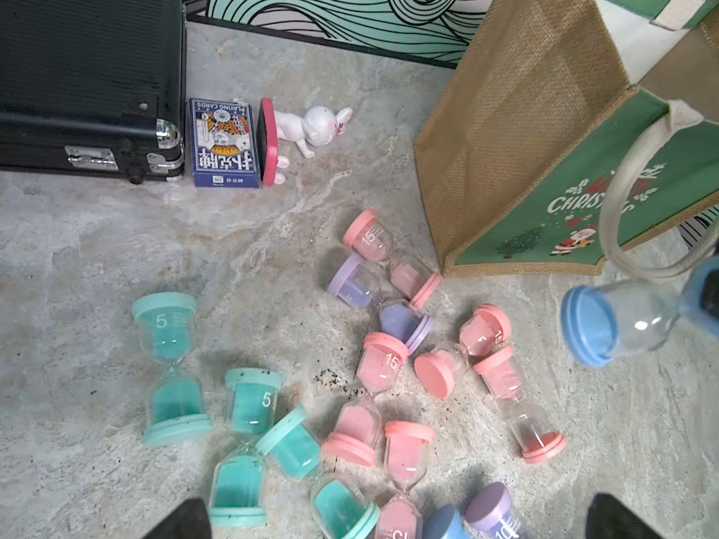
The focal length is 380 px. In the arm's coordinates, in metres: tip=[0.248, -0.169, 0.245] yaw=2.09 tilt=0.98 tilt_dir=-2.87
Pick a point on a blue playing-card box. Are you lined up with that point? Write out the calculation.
Blue playing-card box: at (223, 142)
Where the gripper would land if lowered straight down: (290, 499)
Error right in the image ≈ -0.104 m
Error up in the image ≈ 0.296 m
Image right, in the arm's axes = (cos(yaw), sin(yaw)) = (cos(2.09), sin(2.09)) = (-0.496, 0.868)
Image up, in the arm's axes = (-sin(yaw), cos(yaw)) = (-0.868, -0.496)
Move = error right × image right + error up × image up = -0.104 × (-0.496, 0.868) + 0.296 × (-0.868, -0.496) = (-0.205, -0.237) m
Goal = tip + move = (0.248, -0.169) + (-0.205, -0.237) = (0.043, -0.406) m
Length of the move = √((-0.205)² + (-0.237)²) = 0.313 m
Lined up (within 0.02 m)? 0.313 ≥ 0.02, so no
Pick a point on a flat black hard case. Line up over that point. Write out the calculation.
Flat black hard case: at (10, 55)
Where the gripper would land if lowered straight down: (290, 499)
Error right in the image ≈ -0.253 m
Error up in the image ≈ 0.287 m
Image right, in the arm's axes = (cos(yaw), sin(yaw)) = (cos(2.09), sin(2.09)) = (-0.496, 0.868)
Image up, in the arm's axes = (-sin(yaw), cos(yaw)) = (-0.868, -0.496)
Move = error right × image right + error up × image up = -0.253 × (-0.496, 0.868) + 0.287 × (-0.868, -0.496) = (-0.124, -0.362) m
Goal = tip + move = (0.248, -0.169) + (-0.124, -0.362) = (0.124, -0.531) m
Length of the move = √((-0.124)² + (-0.362)²) = 0.383 m
Lined up before moving (within 0.02 m)? 0.383 ≥ 0.02, so no
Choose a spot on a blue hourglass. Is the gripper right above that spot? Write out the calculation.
Blue hourglass: at (618, 324)
Where the gripper would land if lowered straight down: (290, 499)
Error right in the image ≈ 0.140 m
Error up in the image ≈ 0.079 m
Image right, in the arm's axes = (cos(yaw), sin(yaw)) = (cos(2.09), sin(2.09)) = (-0.496, 0.868)
Image up, in the arm's axes = (-sin(yaw), cos(yaw)) = (-0.868, -0.496)
Move = error right × image right + error up × image up = 0.140 × (-0.496, 0.868) + 0.079 × (-0.868, -0.496) = (-0.138, 0.082) m
Goal = tip + move = (0.248, -0.169) + (-0.138, 0.082) = (0.110, -0.087) m
Length of the move = √((-0.138)² + 0.082²) = 0.161 m
Lined up (within 0.02 m)? 0.161 ≥ 0.02, so no
